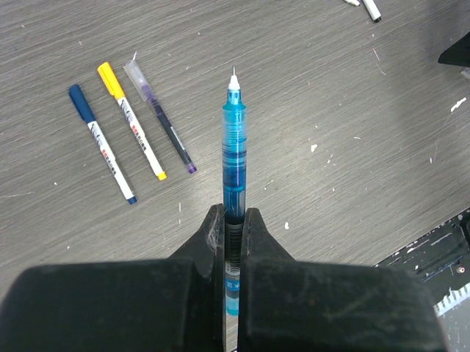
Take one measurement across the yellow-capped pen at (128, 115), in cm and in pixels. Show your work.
Actual size ≈ 13.8 cm
Edge pixels: (102, 64), (161, 180)
Size in pixels = √((161 − 102)² + (180 − 64)²) = 130 px
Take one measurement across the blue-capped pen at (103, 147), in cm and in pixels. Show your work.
Actual size ≈ 14.0 cm
Edge pixels: (72, 85), (131, 203)
Size in pixels = √((131 − 72)² + (203 − 85)²) = 132 px
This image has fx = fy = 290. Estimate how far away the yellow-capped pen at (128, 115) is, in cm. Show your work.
Distance from the camera = focal length × actual size / size in pixels = 290 × 13.8 / 130 = 30.8 cm
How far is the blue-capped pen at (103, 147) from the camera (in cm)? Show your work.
Distance from the camera = focal length × actual size / size in pixels = 290 × 14.0 / 132 = 30.8 cm
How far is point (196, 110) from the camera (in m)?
0.338
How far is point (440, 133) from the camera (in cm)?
41.0
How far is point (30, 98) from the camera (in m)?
0.302
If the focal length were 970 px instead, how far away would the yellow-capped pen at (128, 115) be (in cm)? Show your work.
Distance from the camera = focal length × actual size / size in pixels = 970 × 13.8 / 130 = 103.0 cm
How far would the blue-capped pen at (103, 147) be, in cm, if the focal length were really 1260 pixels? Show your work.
Distance from the camera = focal length × actual size / size in pixels = 1260 × 14.0 / 132 = 133.6 cm
